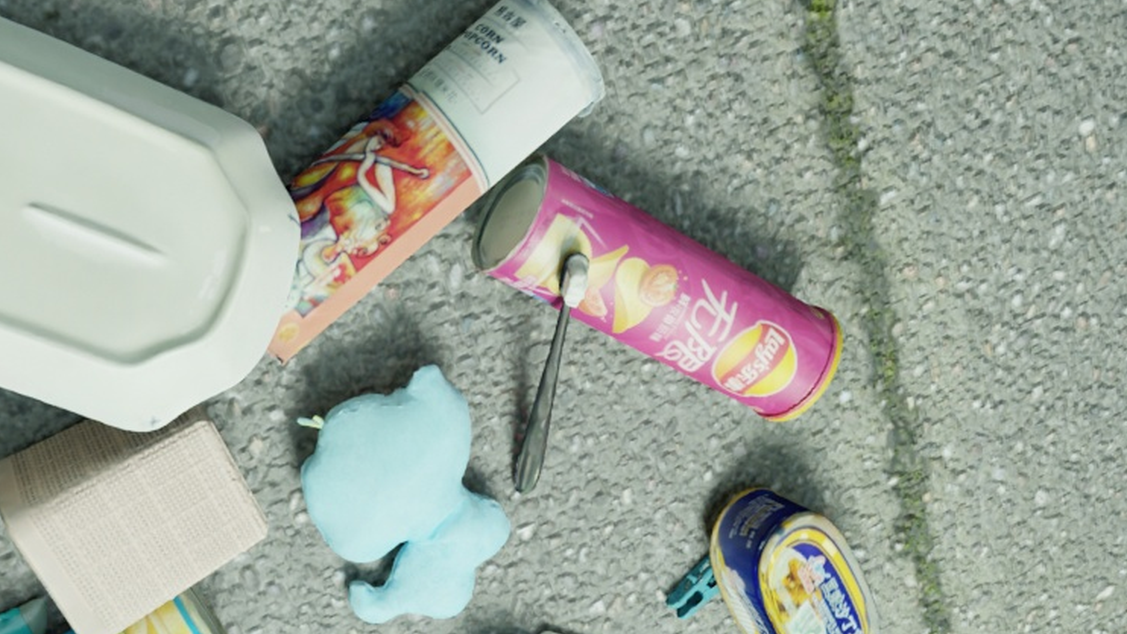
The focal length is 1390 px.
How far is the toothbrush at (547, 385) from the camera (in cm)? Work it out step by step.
Edges: (580, 253), (522, 492)
Actual span parallel to the image plane ~ 13.4 cm
Apparent span = sqrt((580 - 522)**2 + (492 - 253)**2) = 246 px
Distance = focal length * actual span / apparent span = 1390 * 13.4 / 246 = 75.7 cm
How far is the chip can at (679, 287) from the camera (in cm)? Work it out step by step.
Edges: (489, 200), (833, 375)
Actual span parallel to the image plane ~ 21.3 cm
Apparent span = sqrt((833 - 489)**2 + (375 - 200)**2) = 386 px
Distance = focal length * actual span / apparent span = 1390 * 21.3 / 386 = 76.7 cm
